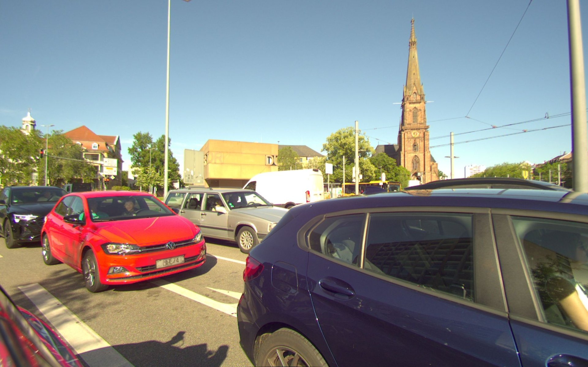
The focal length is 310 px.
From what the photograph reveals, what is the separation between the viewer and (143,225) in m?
4.77

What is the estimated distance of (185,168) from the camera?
14.6 meters

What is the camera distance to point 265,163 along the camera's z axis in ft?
132

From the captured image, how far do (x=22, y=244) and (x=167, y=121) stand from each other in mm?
9533

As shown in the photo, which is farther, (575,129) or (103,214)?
(575,129)

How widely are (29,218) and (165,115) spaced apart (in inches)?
374

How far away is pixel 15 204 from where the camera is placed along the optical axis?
838 centimetres

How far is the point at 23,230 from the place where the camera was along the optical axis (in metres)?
7.62

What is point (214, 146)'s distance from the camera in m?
37.8

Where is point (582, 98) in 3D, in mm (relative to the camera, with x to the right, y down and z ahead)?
(6250, -1750, 6505)

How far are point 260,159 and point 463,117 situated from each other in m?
25.9

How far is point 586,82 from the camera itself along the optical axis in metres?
6.54

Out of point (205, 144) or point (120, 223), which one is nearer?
point (120, 223)

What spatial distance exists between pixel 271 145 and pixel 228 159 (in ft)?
20.2

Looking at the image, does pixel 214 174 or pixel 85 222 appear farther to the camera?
pixel 214 174

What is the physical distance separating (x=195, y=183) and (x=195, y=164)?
36.6 inches

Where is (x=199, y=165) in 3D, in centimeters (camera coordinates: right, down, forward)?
(-447, -80, 1526)

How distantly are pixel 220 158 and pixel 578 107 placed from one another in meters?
34.9

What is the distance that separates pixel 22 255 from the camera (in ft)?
22.9

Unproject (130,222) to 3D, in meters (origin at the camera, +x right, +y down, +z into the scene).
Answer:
(-2.45, 0.61, 4.72)

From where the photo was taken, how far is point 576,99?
666 centimetres

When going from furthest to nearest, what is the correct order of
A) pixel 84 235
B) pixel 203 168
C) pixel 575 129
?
pixel 203 168 → pixel 575 129 → pixel 84 235

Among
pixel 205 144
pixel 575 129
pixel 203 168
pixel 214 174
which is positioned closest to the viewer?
pixel 575 129
